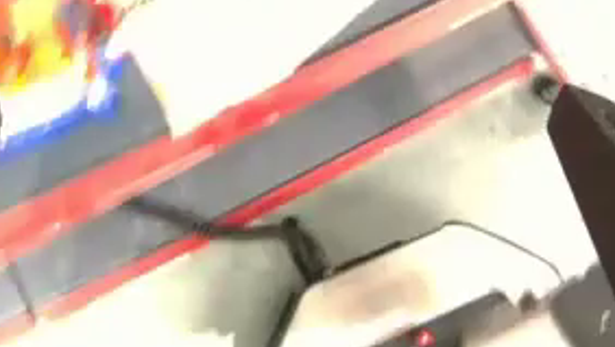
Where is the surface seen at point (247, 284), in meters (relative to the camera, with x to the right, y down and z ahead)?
(-0.095, 0.172, 1.106)

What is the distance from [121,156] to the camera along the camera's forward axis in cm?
59.7

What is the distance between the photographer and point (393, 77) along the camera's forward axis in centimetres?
110.7

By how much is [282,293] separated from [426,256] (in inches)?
10.05

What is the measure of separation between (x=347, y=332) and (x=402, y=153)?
398mm

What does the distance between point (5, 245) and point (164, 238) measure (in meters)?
0.409

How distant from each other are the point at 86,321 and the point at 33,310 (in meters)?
0.112

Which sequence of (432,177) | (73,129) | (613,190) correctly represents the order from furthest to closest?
(432,177), (73,129), (613,190)

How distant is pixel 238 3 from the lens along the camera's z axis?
0.618 m

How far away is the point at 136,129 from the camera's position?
60.2 cm

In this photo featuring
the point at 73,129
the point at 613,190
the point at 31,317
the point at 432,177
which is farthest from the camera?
the point at 432,177

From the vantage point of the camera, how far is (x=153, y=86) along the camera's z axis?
0.609 meters

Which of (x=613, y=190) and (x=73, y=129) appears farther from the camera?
(x=73, y=129)

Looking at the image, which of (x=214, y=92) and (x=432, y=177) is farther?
(x=432, y=177)

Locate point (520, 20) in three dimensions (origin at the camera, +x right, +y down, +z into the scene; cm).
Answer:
(33.3, -24.3, 116.9)

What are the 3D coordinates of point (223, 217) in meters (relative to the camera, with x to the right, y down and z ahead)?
(-0.121, 0.062, 1.009)

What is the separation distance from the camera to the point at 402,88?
1102 mm

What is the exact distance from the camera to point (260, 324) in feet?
3.685

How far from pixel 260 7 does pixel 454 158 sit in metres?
0.731

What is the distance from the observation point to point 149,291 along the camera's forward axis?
105.8 cm

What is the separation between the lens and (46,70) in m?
0.569

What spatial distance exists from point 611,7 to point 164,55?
0.980m

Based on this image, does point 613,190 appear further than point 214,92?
No
